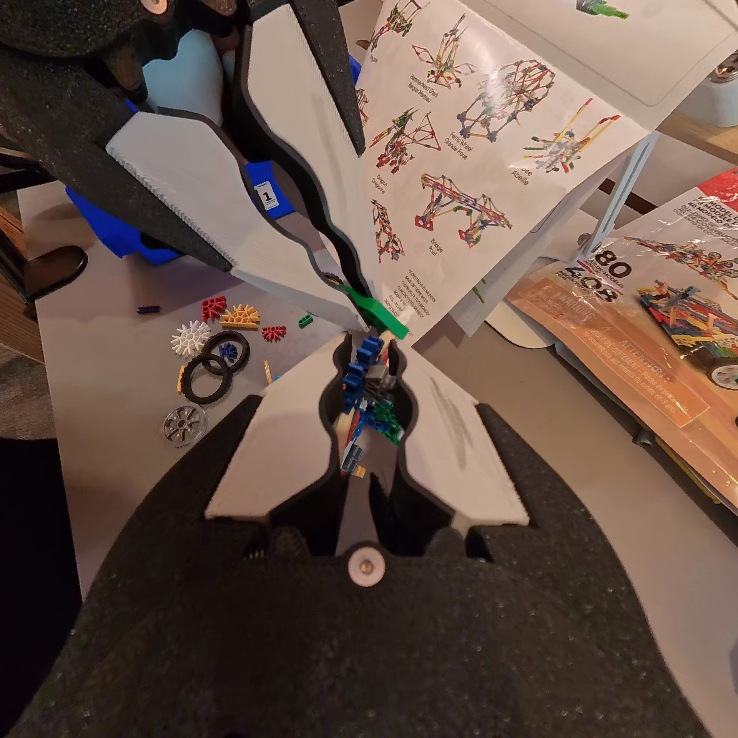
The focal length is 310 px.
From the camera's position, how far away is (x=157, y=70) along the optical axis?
92 mm

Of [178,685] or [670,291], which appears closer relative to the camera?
[178,685]

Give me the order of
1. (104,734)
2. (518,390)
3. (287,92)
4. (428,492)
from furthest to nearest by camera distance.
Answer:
(518,390), (287,92), (428,492), (104,734)

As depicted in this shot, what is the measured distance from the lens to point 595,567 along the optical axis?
55 mm

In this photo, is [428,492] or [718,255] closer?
[428,492]

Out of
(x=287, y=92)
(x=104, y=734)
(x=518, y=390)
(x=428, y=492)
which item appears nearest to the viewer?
(x=104, y=734)

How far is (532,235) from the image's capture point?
175 mm

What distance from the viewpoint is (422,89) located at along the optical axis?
17.2cm

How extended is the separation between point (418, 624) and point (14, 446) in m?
0.41

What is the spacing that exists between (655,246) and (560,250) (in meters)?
0.09

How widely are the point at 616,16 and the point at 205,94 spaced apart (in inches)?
6.59

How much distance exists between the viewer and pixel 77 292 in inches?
13.59

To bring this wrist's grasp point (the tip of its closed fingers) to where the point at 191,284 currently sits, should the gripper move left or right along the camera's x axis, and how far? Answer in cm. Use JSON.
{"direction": "left", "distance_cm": 19.3}

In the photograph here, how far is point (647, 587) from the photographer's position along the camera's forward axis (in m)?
0.19

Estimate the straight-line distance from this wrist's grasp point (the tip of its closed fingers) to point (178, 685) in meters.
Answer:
0.13

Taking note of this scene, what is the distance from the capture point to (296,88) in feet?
0.30

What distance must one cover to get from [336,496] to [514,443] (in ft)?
0.16

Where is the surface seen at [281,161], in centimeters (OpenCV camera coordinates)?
(-3.0, -7.1, 10.7)

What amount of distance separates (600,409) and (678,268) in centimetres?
16.0

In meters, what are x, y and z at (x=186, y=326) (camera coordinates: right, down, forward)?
(-0.184, -0.043, 0.311)

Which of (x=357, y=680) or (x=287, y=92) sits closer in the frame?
(x=357, y=680)

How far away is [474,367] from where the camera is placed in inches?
10.31

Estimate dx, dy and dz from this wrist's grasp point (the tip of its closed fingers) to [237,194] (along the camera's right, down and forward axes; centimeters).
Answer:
(-4.1, -3.9, -5.7)

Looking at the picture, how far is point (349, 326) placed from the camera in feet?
0.46

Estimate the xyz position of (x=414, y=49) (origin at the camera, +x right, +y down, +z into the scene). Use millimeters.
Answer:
(26, -181, 176)

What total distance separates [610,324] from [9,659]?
18.54 inches

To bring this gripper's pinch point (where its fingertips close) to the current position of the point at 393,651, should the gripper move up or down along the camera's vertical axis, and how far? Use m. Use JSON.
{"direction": "down", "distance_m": 0.054}
